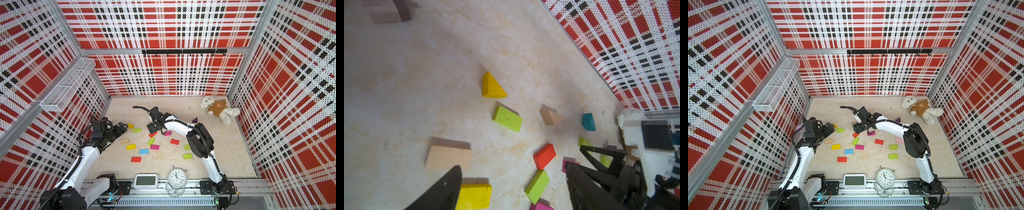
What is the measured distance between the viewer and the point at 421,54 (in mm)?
193

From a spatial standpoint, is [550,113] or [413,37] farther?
[550,113]

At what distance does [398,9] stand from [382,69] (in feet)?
0.26

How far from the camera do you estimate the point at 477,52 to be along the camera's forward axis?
0.24m

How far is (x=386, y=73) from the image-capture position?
16.9cm

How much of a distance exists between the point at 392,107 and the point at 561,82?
389mm

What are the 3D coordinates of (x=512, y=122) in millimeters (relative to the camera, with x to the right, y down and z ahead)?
(2, 32, 248)

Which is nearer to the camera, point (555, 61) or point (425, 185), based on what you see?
point (425, 185)

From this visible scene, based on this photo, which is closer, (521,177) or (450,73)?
(450,73)

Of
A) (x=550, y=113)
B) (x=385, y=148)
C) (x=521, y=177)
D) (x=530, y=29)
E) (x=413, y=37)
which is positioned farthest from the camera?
(x=530, y=29)

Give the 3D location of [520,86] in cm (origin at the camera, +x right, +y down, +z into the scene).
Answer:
(2.2, -4.1, 29.1)

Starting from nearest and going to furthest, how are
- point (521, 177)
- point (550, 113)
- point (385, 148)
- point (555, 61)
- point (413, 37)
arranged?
1. point (385, 148)
2. point (413, 37)
3. point (521, 177)
4. point (550, 113)
5. point (555, 61)

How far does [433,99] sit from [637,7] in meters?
0.60

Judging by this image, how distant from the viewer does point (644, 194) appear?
16.0 cm

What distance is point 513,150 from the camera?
0.26 metres

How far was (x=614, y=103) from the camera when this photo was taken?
0.60m

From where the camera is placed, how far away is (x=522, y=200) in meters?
0.25

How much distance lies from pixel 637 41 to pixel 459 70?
61.7 centimetres

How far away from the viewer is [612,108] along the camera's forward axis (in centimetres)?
57.2

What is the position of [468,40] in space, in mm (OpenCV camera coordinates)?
(-85, -118, 237)

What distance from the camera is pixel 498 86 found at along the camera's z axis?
0.23 metres

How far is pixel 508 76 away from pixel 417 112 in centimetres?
17.9

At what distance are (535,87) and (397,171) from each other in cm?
29.0
